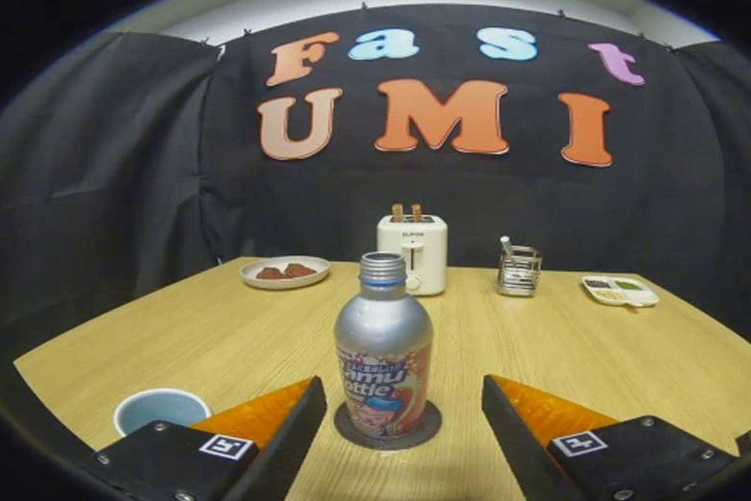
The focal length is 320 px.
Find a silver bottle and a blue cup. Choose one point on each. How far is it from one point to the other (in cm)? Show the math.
Silver bottle: pixel (383, 360), depth ≈ 19.3 cm
Blue cup: pixel (159, 410), depth ≈ 16.1 cm
Gap in the image plane ≈ 17.1 cm
Depth gap = 19.3 − 16.1 = 3.2 cm
Straight-line distance = √(gap in the image plane² + depth gap²) = √(17.1² + 3.2²) = 17.4 cm
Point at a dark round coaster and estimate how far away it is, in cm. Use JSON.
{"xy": [390, 441], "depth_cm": 23.8}
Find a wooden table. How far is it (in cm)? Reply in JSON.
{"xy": [618, 358], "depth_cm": 33.7}
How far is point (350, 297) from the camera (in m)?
0.585
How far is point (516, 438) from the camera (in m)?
0.095
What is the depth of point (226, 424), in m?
0.090
